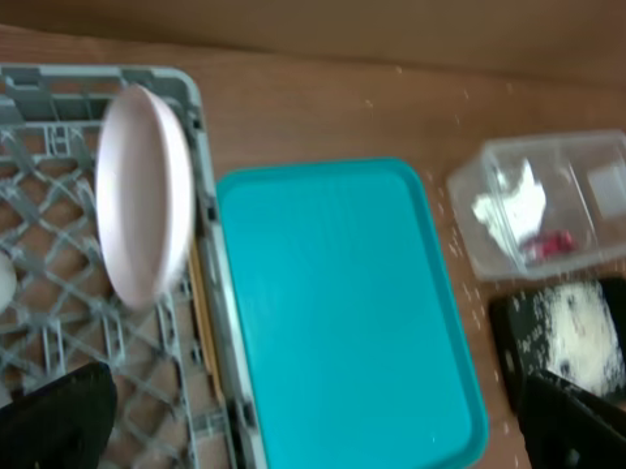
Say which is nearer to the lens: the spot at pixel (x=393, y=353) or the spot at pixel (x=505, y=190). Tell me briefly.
Going with the spot at pixel (x=393, y=353).
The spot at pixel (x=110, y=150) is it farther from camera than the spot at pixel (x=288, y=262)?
no
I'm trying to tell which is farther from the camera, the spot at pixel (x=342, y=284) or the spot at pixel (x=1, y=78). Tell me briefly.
The spot at pixel (x=342, y=284), I'd say.
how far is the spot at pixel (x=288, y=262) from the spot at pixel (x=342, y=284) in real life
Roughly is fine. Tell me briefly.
roughly 75 millimetres
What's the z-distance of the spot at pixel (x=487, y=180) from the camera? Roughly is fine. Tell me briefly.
I'd estimate 553 millimetres.
